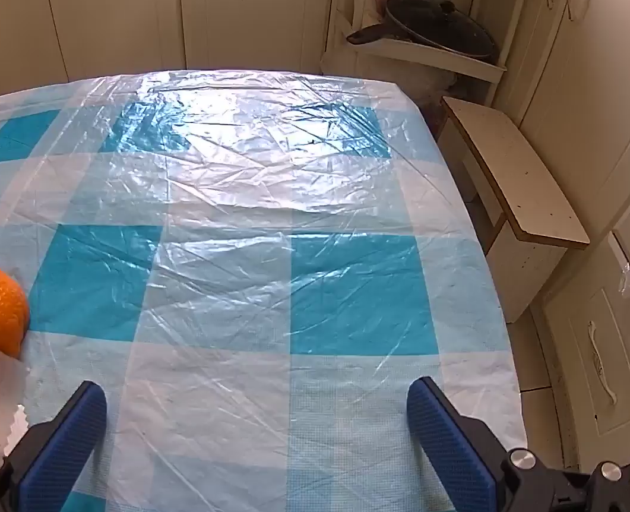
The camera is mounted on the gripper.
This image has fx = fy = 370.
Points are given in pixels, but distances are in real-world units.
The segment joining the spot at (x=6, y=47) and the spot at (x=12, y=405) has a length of 117.9 cm.
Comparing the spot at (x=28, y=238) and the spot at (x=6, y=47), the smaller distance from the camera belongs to the spot at (x=28, y=238).
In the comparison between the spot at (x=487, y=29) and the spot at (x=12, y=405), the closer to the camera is the spot at (x=12, y=405).
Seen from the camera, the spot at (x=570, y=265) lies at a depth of 53.5 cm.
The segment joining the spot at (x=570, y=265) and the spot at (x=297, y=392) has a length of 62.9 cm.
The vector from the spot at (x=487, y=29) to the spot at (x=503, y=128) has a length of 29.9 cm.
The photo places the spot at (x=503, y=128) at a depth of 64.2 cm.
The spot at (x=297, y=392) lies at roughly 11.2 cm from the camera.
